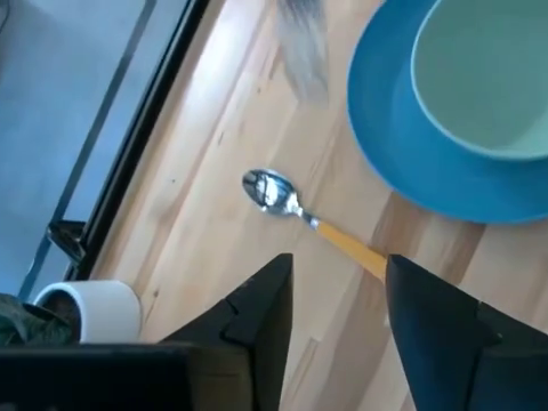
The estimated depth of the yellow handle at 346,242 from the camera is 34.9 cm.
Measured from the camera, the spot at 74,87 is 216.8 cm away.
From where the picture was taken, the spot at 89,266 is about 50.4 cm away.
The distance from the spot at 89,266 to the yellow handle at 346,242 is 34.7 cm.
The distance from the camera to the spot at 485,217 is 27.4 cm.
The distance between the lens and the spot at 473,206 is 28.4 cm.
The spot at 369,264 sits 33.4 cm from the camera.
